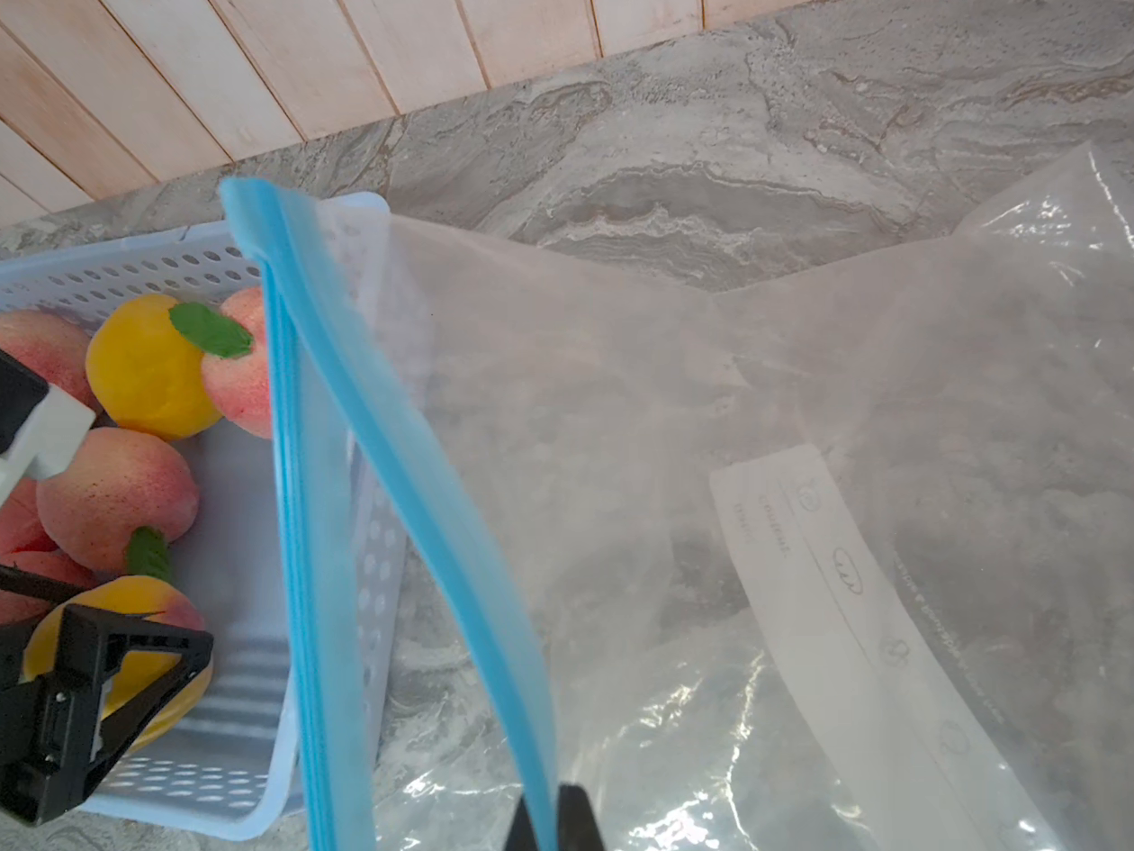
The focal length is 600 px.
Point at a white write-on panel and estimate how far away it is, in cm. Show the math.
Location: (851, 677)
Edge pixels: (815, 739), (942, 666)
Size in the image = √((942 − 815)² + (739 − 666)²) = 146 px
True size ≈ 5.6 cm
Distance = focal length × true size / size in the image = 600 × 5.6 / 146 = 23.0 cm
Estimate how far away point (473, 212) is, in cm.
38.6
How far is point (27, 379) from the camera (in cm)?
22.1
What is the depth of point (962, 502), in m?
0.251
